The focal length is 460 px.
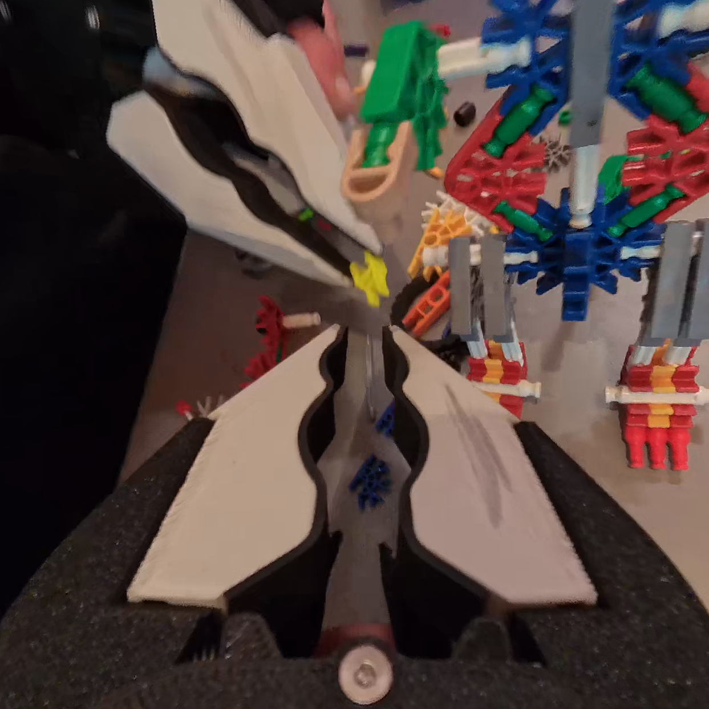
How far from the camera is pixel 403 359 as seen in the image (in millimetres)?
119

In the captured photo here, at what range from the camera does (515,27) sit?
0.084 m

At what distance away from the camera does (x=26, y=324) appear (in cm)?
20.3

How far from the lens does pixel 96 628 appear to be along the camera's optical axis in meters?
0.058

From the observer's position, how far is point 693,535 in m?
0.139

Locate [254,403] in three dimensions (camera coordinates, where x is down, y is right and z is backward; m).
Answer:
(0.011, -0.022, -0.100)

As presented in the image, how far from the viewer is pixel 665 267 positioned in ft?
0.371

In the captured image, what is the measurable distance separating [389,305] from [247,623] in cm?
18.0

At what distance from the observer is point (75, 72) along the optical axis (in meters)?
0.161

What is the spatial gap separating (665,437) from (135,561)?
0.159 metres

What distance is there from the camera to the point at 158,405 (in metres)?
0.253

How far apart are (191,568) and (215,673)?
0.019 meters

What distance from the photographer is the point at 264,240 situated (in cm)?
15.2

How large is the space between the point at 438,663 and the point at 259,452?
49 millimetres

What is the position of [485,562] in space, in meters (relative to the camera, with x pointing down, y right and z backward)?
(0.031, 0.020, -0.066)

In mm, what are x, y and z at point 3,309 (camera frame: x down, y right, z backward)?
(-18, -145, -197)
